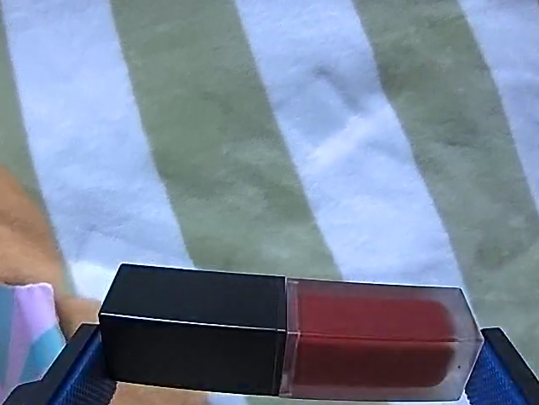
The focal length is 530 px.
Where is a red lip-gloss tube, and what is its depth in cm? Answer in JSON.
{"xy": [288, 343], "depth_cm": 10.5}
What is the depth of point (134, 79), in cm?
27.1
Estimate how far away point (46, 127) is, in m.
0.26
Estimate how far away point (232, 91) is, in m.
0.28
